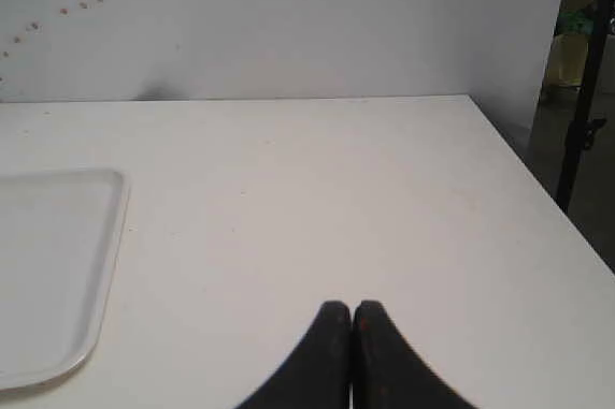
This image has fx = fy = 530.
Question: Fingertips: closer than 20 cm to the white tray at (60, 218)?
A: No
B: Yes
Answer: A

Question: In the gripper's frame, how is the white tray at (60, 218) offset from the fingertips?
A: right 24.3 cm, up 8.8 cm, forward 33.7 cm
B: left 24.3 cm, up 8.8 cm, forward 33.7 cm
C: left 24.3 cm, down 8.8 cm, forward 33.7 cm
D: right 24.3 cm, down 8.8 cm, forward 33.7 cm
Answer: C

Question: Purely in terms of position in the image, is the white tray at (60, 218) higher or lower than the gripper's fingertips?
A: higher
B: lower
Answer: A

